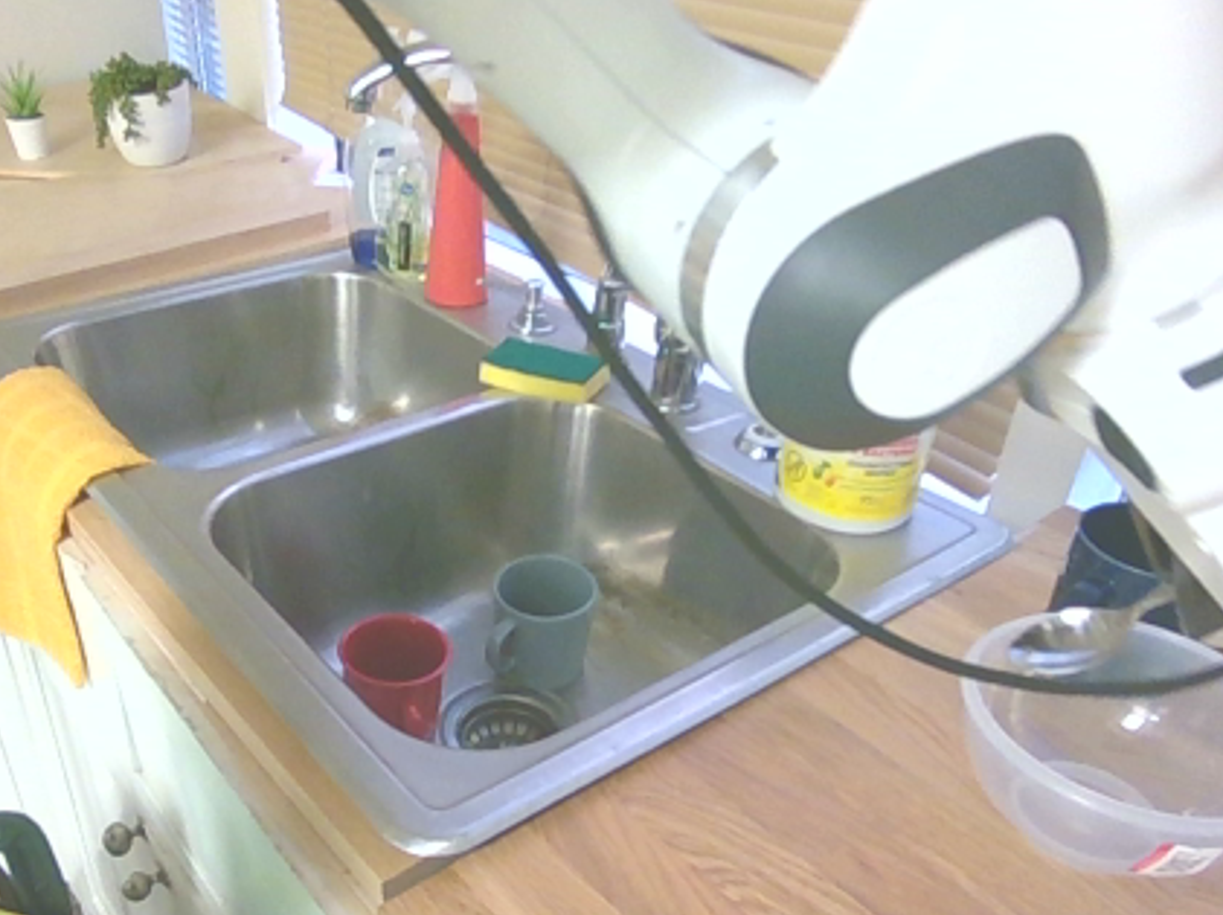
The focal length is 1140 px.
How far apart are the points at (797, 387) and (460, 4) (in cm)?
15.9
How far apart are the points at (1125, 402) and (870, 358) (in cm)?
10.0
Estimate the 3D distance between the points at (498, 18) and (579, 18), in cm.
2.8
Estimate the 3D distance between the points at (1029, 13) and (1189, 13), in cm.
4.3
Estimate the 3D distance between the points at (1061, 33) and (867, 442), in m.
0.12
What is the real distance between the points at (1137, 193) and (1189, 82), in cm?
3.0
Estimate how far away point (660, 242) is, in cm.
38.5
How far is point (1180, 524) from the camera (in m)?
0.41
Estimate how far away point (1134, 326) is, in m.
0.36
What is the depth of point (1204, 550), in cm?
39.9
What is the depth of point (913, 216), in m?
0.31
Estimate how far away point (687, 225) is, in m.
0.37
